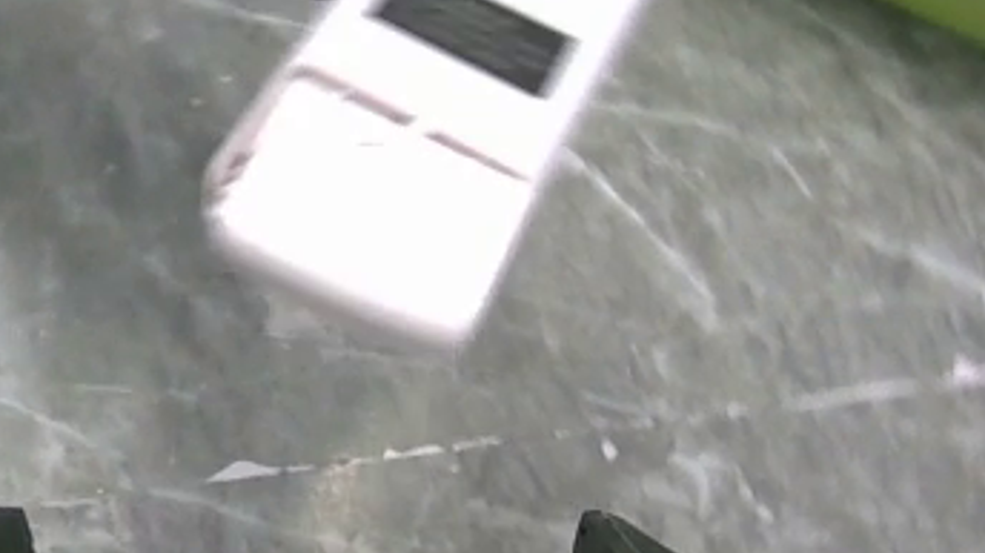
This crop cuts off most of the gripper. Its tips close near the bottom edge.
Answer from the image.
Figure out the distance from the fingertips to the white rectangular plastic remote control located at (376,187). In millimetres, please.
About 77 mm

